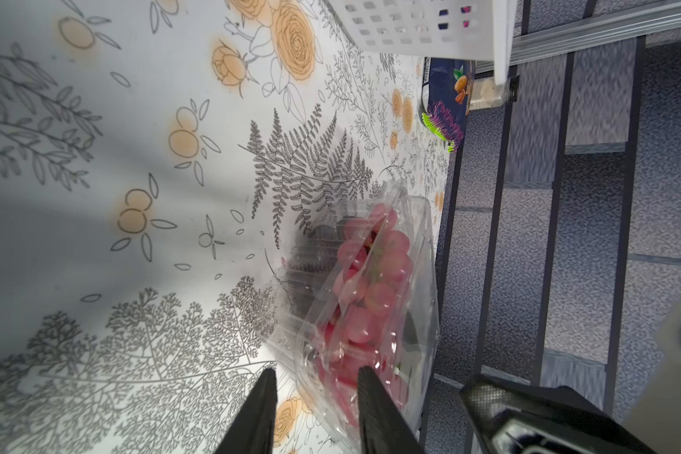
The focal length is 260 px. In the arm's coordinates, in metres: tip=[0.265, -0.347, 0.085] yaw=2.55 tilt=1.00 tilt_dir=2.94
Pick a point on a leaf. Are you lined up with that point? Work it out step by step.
Leaf: pixel (121, 244)
Going straight down, the gripper lands at: (208, 326)
Error right in the picture ≈ -0.034 m
Error up in the picture ≈ 0.046 m
Picture right, in the arm's axes = (cos(yaw), sin(yaw)) = (cos(2.55), sin(2.55)) = (-0.830, 0.558)
Picture up, in the arm's axes = (-sin(yaw), cos(yaw)) = (-0.558, -0.830)
Move = error right × picture right + error up × picture up = -0.034 × (-0.830, 0.558) + 0.046 × (-0.558, -0.830) = (0.003, -0.057) m
Goal = tip + move = (0.265, -0.347) + (0.003, -0.057) = (0.268, -0.404) m
Distance to move = √(0.003² + (-0.057)²) = 0.057 m
Lined up (within 0.02 m)? 0.057 ≥ 0.02, so no
